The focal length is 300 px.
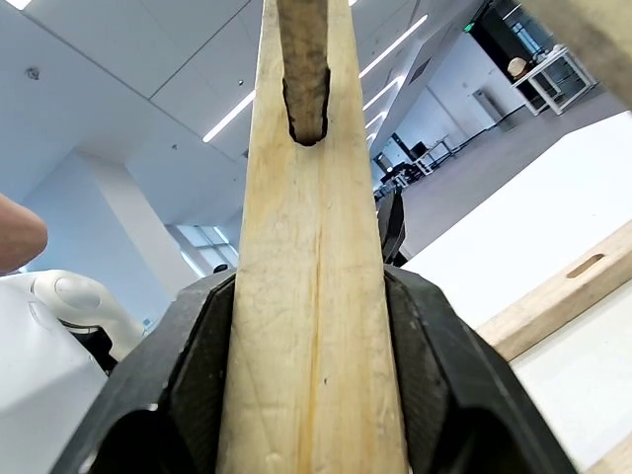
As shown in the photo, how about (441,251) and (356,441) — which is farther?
(441,251)

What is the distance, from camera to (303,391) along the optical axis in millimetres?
69

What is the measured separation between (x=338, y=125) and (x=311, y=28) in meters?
0.033

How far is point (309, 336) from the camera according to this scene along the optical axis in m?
0.075

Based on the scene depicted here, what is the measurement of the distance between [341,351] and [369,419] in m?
0.016

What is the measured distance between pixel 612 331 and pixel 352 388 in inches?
9.41

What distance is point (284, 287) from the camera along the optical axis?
0.266 ft

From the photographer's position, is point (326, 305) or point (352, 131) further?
point (352, 131)

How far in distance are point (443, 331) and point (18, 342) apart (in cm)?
23.3

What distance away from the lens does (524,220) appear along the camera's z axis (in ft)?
1.460

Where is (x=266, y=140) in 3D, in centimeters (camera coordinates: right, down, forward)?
(-1.6, -3.9, 10.1)

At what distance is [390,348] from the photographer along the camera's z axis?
73 mm

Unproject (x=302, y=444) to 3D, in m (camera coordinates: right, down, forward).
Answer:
(-0.002, 0.041, 0.065)

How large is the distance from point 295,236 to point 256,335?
0.030m

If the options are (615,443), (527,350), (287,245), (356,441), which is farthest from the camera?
(527,350)

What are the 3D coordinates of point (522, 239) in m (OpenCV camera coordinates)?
(0.284, -0.022, 0.406)

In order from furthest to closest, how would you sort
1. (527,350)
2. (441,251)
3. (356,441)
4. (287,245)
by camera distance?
(441,251) > (527,350) > (287,245) > (356,441)

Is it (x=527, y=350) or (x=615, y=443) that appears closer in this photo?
(x=615, y=443)

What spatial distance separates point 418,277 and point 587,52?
145mm

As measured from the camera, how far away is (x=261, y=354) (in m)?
0.073

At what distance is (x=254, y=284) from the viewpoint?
82mm

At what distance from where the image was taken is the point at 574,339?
22.1 cm

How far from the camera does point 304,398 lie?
6.9 centimetres
